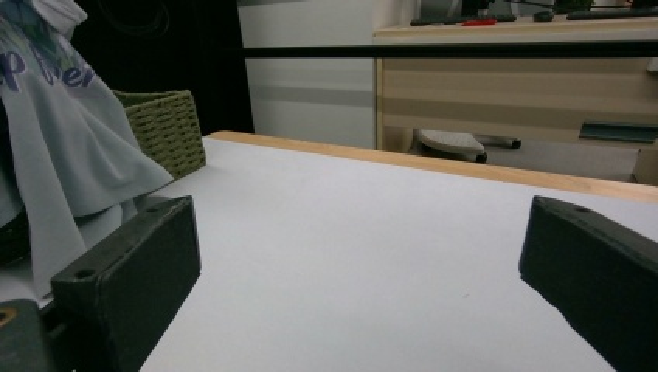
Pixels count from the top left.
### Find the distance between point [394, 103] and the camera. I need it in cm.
Roughly 157.0 centimeters

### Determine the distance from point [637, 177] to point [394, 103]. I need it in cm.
Roughly 116.4 centimeters

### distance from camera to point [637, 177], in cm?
Roughly 153.9 centimeters

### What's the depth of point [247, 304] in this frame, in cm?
Roughly 27.4 centimeters

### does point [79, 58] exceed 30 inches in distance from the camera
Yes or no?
No

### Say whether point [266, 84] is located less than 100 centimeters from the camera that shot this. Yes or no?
No

